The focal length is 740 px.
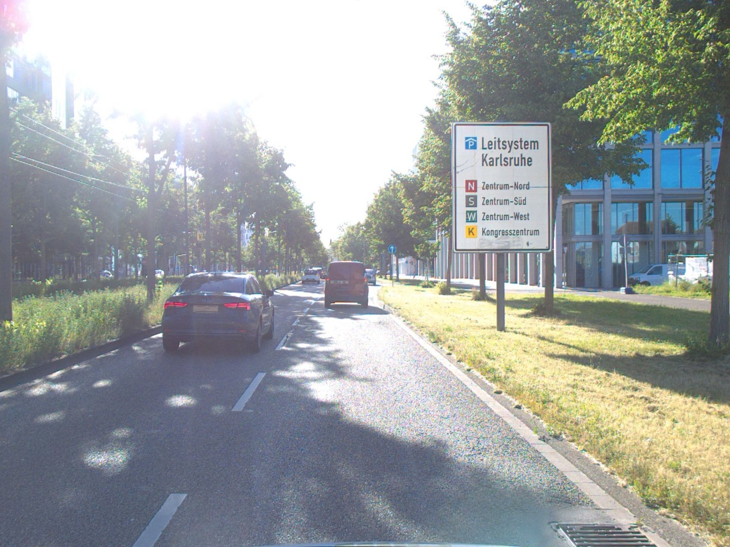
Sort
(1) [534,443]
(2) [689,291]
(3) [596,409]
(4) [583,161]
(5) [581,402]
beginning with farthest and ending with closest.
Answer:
(2) [689,291] > (4) [583,161] > (5) [581,402] > (3) [596,409] > (1) [534,443]

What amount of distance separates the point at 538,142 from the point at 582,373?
8295 millimetres

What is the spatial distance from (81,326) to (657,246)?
54.4 meters

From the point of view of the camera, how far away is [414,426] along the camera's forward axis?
7496mm

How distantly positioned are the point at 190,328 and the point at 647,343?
9837 mm

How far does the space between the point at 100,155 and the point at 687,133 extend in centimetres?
4517

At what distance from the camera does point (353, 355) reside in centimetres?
1363

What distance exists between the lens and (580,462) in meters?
6.14

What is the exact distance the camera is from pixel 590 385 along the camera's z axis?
9.76 m

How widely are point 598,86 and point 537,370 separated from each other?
4.28 metres

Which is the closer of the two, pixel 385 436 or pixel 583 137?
pixel 385 436

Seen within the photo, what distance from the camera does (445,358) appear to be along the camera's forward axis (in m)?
13.1

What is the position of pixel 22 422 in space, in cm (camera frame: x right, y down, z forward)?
(-350, 145, 749)

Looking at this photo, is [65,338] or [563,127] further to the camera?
[563,127]

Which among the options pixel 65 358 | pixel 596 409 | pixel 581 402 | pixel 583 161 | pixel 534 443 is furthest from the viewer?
pixel 583 161

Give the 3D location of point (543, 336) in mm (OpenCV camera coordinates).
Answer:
(3874, 1307, 16081)

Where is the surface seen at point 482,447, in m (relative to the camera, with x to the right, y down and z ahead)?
(1.06, 1.51, 6.72)

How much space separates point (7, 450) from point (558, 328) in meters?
14.4

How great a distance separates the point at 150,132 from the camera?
2203 centimetres

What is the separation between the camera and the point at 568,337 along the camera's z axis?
16277 millimetres

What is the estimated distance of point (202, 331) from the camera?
39.0 ft

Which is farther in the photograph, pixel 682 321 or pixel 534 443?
pixel 682 321

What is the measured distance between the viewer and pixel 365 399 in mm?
8995
